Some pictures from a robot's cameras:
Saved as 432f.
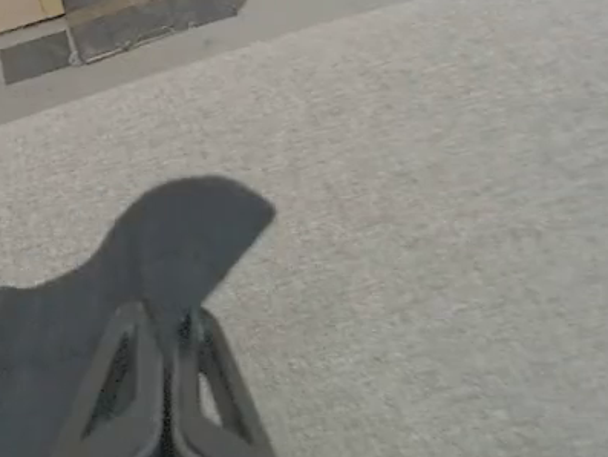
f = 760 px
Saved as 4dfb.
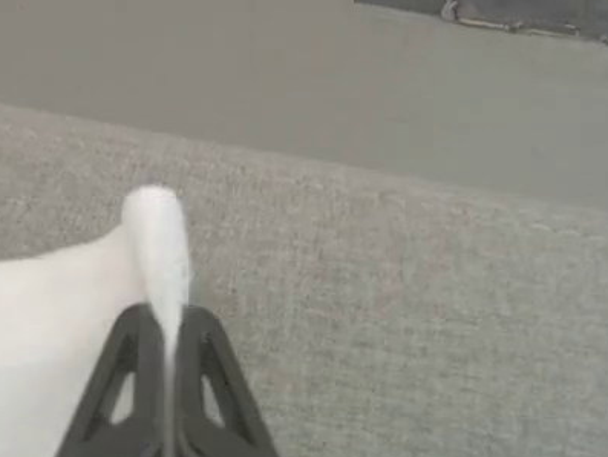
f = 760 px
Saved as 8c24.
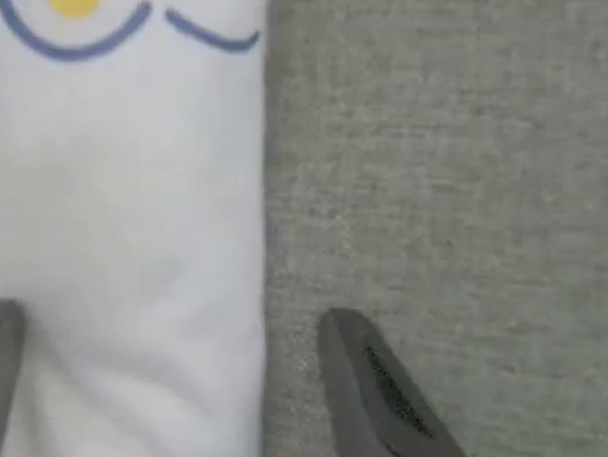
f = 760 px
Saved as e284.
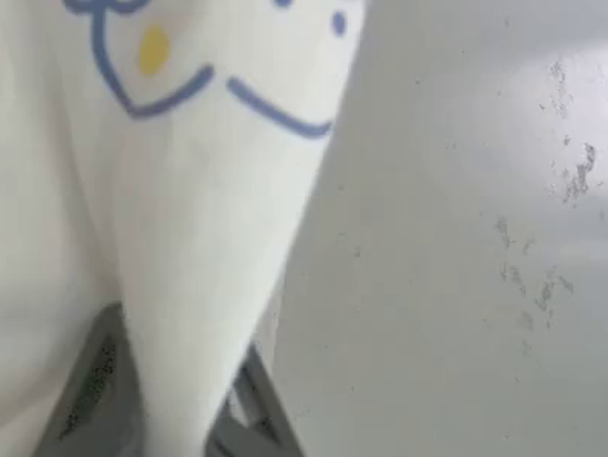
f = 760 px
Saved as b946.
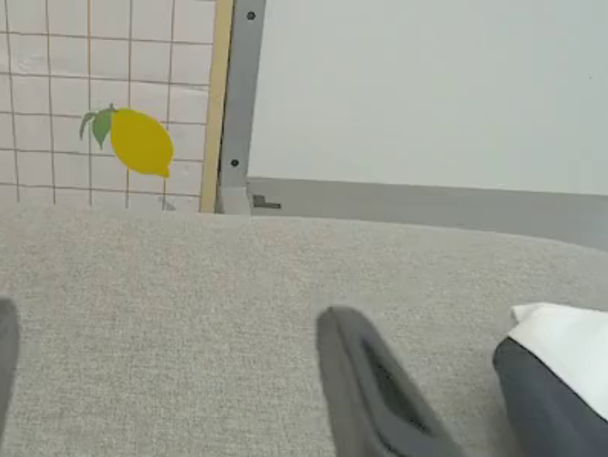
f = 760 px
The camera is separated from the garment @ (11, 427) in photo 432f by 16.2 centimetres.
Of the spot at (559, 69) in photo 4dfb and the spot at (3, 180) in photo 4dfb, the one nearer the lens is the spot at (3, 180) in photo 4dfb.
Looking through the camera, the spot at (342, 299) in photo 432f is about 19.6 centimetres away.
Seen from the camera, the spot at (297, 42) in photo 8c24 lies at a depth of 11.0 centimetres.
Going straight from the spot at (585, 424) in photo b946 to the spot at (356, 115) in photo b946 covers 86.9 centimetres.
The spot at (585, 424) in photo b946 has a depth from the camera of 29.6 centimetres.
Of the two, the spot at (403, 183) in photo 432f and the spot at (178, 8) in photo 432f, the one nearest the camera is the spot at (403, 183) in photo 432f.
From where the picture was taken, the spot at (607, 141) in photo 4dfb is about 61.2 centimetres away.
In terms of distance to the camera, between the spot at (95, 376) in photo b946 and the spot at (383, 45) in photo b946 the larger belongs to the spot at (383, 45) in photo b946.
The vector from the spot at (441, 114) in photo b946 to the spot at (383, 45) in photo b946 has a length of 13.9 centimetres.
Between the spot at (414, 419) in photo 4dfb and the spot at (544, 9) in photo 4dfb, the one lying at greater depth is the spot at (544, 9) in photo 4dfb.
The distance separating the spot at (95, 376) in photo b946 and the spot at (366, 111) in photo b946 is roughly 86.8 centimetres.
